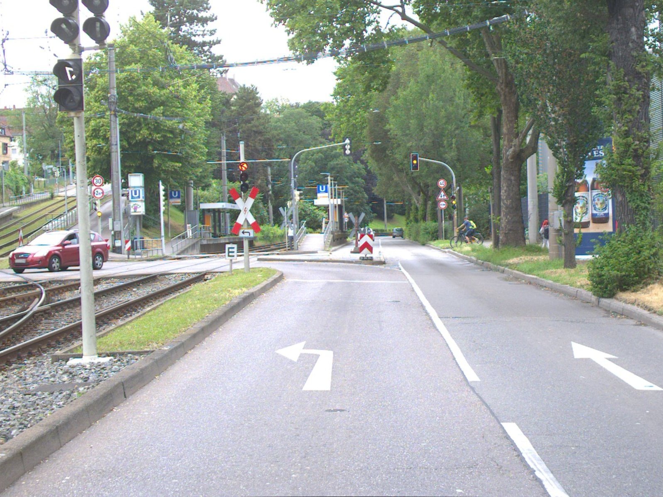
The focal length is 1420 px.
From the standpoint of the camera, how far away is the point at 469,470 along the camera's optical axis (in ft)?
28.5

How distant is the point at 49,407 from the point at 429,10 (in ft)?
144

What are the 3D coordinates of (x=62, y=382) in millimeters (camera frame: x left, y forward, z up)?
(2584, 13693, -1278)

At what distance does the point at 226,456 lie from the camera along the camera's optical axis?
936cm

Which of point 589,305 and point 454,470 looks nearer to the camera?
point 454,470

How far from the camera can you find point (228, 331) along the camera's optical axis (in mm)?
19242

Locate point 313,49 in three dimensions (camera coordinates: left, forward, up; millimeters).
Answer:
(550, 44244, 6166)

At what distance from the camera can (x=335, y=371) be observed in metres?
14.6

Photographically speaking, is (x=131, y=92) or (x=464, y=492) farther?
(x=131, y=92)

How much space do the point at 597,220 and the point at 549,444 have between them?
27720 mm

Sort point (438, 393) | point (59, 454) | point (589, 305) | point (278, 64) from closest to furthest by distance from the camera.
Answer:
1. point (59, 454)
2. point (438, 393)
3. point (589, 305)
4. point (278, 64)

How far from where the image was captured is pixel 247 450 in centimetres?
944

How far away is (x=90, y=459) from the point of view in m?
9.20

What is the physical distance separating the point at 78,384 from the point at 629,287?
13061 millimetres

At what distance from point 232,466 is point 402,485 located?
1148 millimetres

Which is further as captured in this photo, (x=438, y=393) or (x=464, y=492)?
(x=438, y=393)

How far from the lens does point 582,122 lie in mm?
33264

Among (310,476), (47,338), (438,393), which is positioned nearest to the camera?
(310,476)

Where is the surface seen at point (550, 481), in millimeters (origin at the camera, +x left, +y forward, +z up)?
(-1284, 8324, -1360)

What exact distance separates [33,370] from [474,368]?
4.62 meters

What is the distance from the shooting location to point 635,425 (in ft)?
34.9

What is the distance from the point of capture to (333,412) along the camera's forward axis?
1138cm

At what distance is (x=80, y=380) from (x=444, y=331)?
22.3 ft
